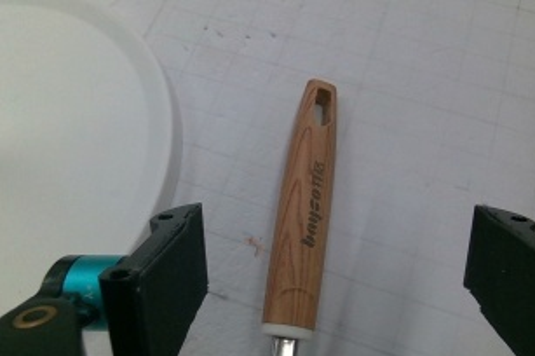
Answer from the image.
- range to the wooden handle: 15.7 cm
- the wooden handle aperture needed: 2.1 cm
